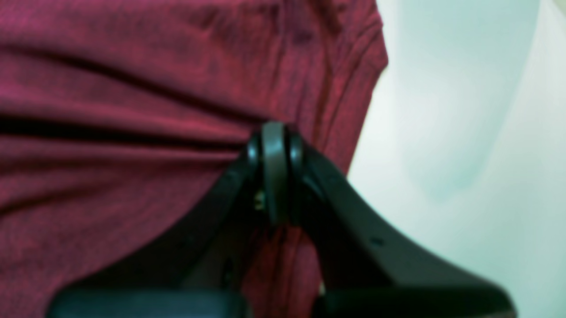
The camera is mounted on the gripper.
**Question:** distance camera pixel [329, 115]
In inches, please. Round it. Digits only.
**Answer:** 5

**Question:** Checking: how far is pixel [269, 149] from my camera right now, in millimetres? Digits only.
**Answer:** 92

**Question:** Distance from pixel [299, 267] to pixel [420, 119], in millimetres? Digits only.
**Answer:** 115

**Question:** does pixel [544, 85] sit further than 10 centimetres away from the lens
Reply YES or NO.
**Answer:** YES

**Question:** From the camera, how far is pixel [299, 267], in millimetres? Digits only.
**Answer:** 109

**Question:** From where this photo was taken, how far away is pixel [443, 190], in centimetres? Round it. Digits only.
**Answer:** 15

